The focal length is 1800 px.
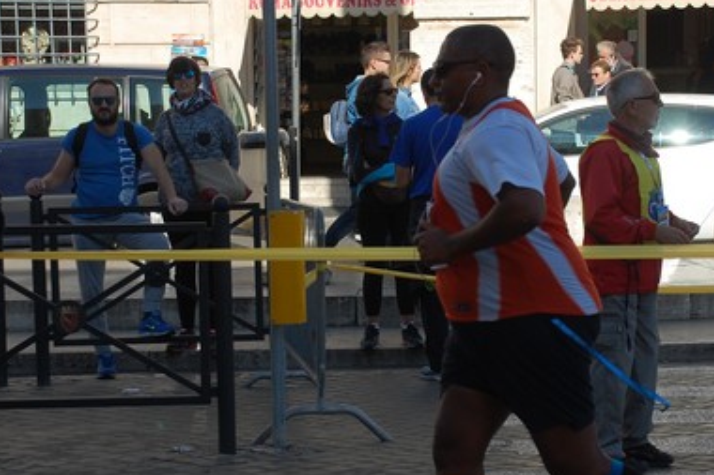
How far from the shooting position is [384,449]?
820cm

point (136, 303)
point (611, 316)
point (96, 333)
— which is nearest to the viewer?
point (611, 316)

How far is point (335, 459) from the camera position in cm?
797

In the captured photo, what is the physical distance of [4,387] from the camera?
10.1 metres

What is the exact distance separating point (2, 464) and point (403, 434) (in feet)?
6.17

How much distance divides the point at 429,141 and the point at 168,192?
1.72 metres

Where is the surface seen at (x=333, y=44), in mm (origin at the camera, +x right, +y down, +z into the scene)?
(-297, -2458, 22986)

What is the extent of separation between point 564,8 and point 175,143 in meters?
12.1

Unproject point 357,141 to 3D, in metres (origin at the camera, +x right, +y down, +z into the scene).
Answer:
(0.01, -0.57, 10.75)

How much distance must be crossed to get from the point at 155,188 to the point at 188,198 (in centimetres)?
337

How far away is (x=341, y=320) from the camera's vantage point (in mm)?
12308

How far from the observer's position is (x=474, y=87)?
506 cm

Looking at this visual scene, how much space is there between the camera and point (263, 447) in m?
8.24

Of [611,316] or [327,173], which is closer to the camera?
[611,316]

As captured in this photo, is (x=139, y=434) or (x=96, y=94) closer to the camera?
(x=139, y=434)

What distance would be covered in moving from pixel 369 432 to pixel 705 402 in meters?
1.93

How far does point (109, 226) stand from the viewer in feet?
27.5

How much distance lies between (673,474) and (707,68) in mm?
15944

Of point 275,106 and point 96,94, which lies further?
point 96,94

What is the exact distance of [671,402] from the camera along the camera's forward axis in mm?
9430

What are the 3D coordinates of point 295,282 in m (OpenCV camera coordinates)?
(-0.27, 0.20, 8.10)

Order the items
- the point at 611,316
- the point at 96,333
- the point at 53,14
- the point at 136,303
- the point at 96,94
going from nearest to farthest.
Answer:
the point at 611,316, the point at 96,333, the point at 96,94, the point at 136,303, the point at 53,14

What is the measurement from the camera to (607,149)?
23.6ft
